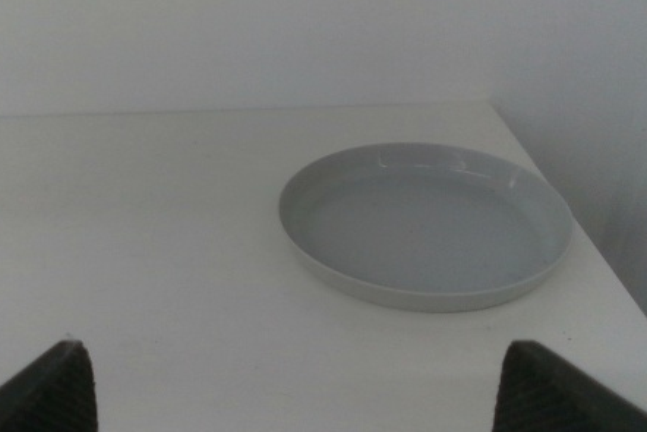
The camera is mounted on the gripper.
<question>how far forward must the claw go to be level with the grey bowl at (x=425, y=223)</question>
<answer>Close to 31.4cm.</answer>
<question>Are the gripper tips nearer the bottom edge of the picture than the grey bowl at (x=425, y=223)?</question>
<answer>Yes.</answer>
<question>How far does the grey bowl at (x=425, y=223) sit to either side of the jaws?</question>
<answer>10.2cm right, more or less.</answer>
